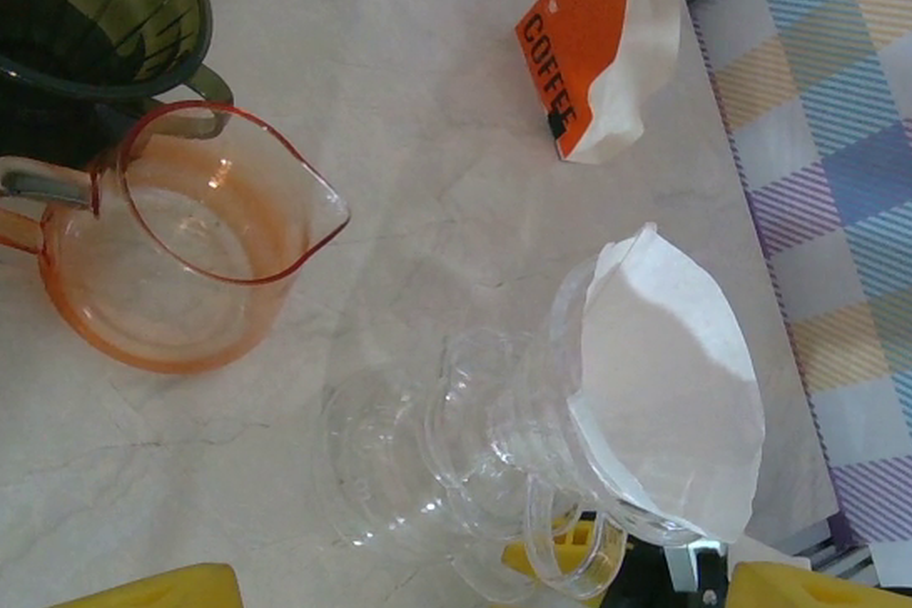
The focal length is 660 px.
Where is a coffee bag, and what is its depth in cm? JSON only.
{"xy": [597, 47], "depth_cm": 48.8}
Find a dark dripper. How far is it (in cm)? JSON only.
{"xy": [89, 32], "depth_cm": 28.4}
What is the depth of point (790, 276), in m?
0.795
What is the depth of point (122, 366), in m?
0.282
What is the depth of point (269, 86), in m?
0.375
